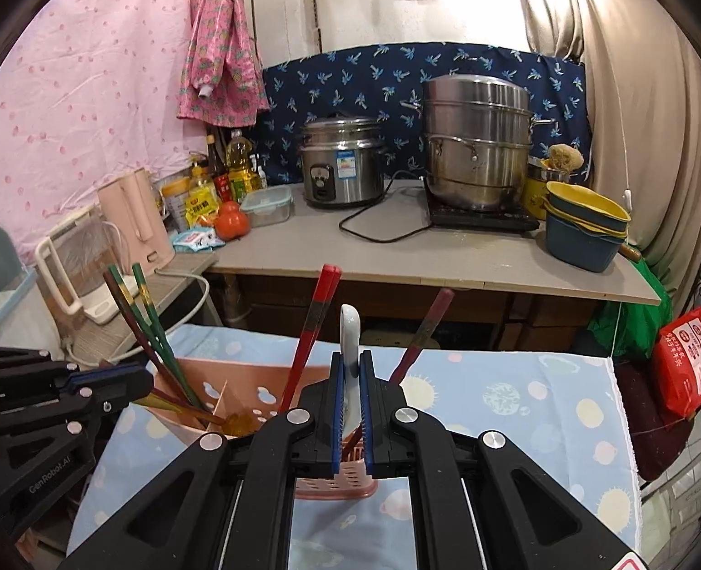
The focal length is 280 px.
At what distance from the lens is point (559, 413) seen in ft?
0.828

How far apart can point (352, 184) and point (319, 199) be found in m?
0.102

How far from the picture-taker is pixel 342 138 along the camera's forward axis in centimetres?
67.6

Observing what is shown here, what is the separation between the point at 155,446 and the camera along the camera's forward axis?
0.865ft

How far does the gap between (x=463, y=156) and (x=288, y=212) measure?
1.575ft

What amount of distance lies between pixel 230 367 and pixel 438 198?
62.5 cm

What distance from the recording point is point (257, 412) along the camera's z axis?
0.235 metres

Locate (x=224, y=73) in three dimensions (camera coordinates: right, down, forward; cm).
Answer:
(-44.5, -75.1, 71.5)

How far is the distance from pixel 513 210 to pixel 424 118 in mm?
311

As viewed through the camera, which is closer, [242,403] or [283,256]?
[242,403]

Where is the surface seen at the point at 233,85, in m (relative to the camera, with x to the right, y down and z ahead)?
(-0.418, -0.717, 0.761)

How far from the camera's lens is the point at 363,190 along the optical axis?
759 mm

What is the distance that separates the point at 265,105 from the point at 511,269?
0.974 meters

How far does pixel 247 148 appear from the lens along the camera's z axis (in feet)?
2.620

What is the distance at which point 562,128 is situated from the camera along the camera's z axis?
610 millimetres

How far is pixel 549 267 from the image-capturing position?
481 mm

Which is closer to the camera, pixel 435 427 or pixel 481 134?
pixel 435 427

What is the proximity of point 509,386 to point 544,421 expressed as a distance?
0.070 m

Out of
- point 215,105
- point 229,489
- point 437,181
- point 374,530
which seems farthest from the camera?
point 215,105

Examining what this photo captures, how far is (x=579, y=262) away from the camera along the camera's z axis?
459mm

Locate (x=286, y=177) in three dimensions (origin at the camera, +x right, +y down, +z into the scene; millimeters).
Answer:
(-272, -455, 1115)

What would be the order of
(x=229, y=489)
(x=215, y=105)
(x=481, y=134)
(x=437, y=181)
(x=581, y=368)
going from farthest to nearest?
(x=215, y=105) > (x=437, y=181) > (x=481, y=134) > (x=581, y=368) > (x=229, y=489)

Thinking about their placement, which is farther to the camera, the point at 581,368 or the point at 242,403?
the point at 581,368
